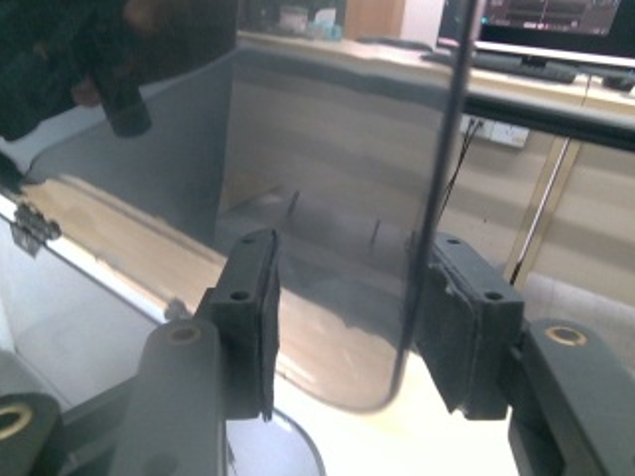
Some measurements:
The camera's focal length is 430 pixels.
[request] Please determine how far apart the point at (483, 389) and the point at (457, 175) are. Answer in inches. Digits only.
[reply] 48.5
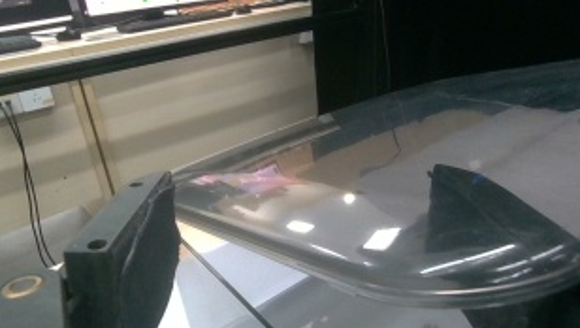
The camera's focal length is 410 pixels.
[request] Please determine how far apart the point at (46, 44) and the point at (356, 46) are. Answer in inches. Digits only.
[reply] 40.5
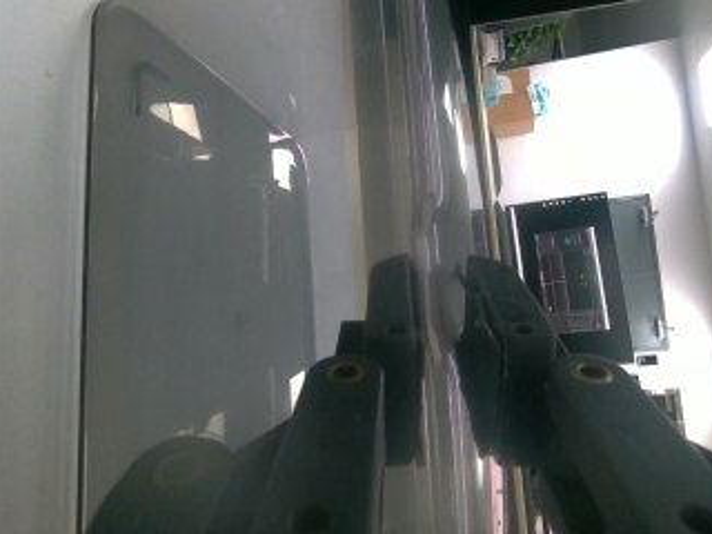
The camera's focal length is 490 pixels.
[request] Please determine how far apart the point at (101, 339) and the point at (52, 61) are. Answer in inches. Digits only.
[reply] 3.3
